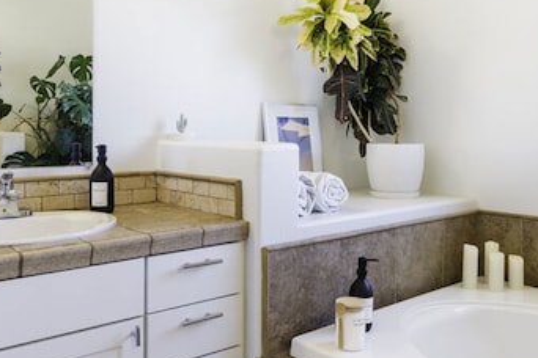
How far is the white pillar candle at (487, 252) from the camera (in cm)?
220.7
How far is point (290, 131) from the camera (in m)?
2.521
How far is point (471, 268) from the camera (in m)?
2.170
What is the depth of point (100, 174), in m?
1.848
